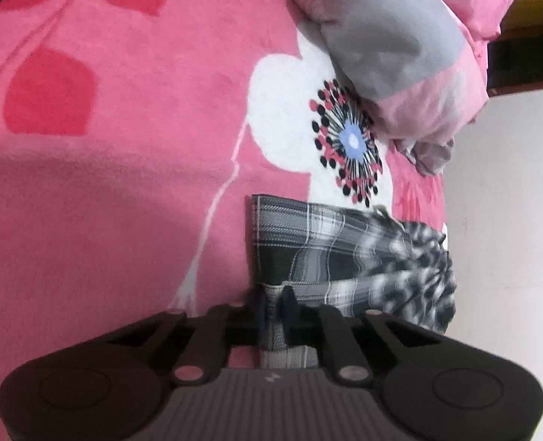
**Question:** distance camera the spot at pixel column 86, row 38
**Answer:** Maybe 8.6 centimetres.

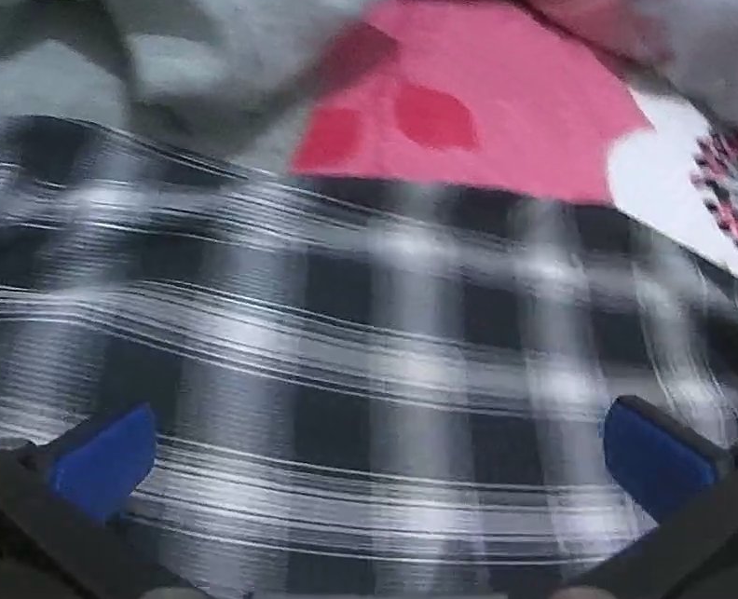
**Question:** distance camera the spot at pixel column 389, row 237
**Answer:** Maybe 28.4 centimetres.

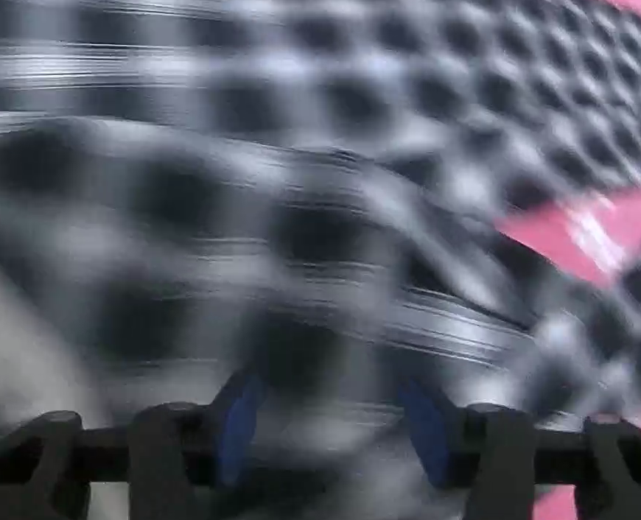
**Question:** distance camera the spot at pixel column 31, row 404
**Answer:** Maybe 17.4 centimetres.

